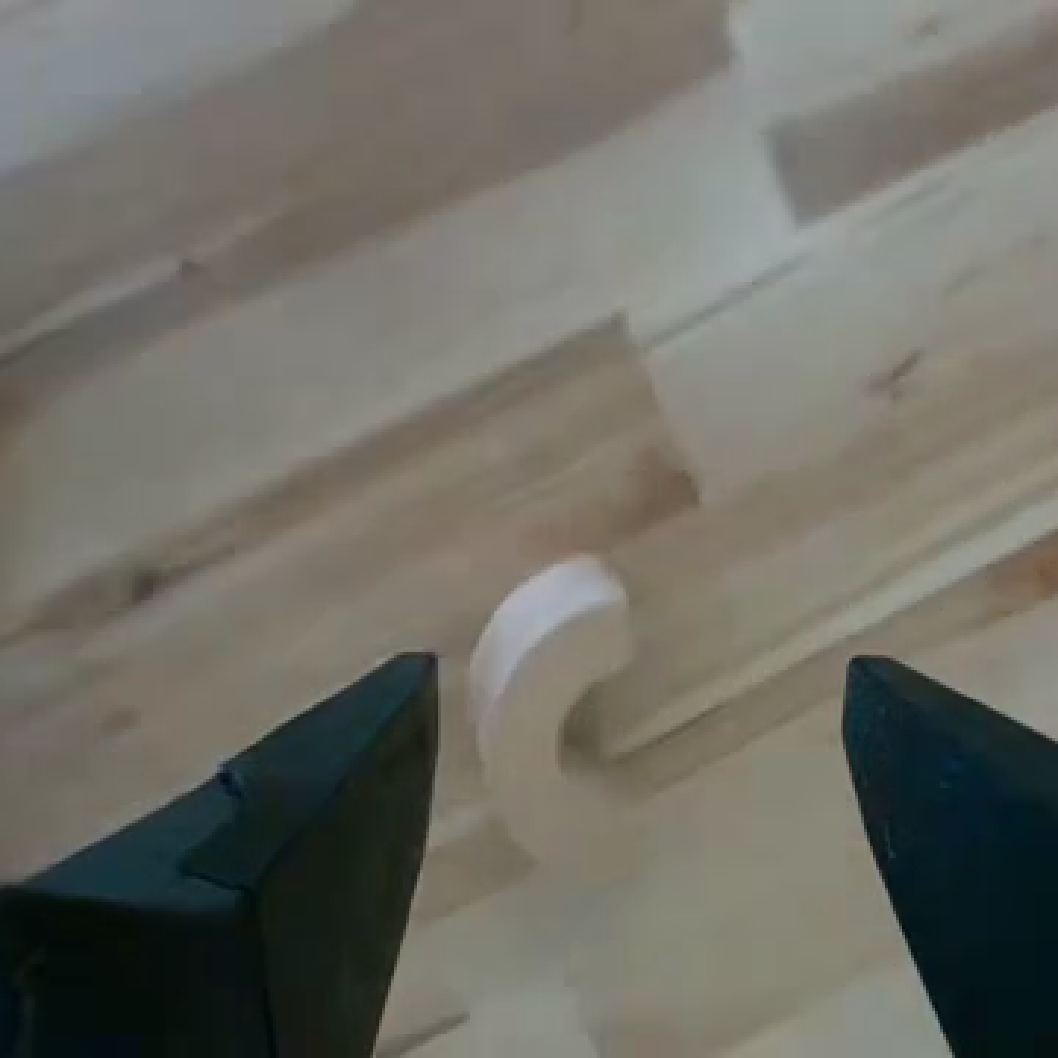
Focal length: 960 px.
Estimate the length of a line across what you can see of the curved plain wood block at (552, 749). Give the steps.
Actual span ≈ 6.1 cm
Edge pixels: (552, 568), (552, 862)
Span in pixels = 862 − 568 = 294 px
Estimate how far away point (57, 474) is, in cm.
18.0
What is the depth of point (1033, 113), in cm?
19.9
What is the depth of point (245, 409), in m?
0.18
